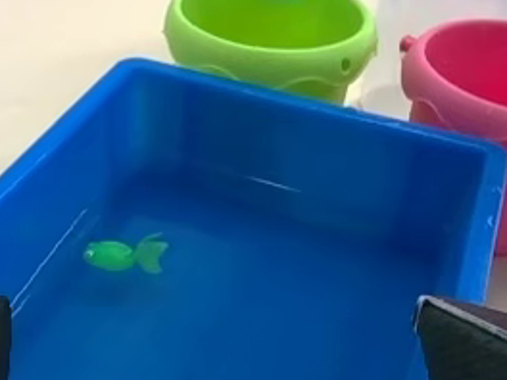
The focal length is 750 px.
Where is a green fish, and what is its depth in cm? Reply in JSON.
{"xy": [110, 256], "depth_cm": 33.7}
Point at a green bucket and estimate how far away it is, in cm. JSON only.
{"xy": [246, 18], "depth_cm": 42.0}
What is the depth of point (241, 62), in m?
0.343
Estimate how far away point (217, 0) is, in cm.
41.2
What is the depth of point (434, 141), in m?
0.317
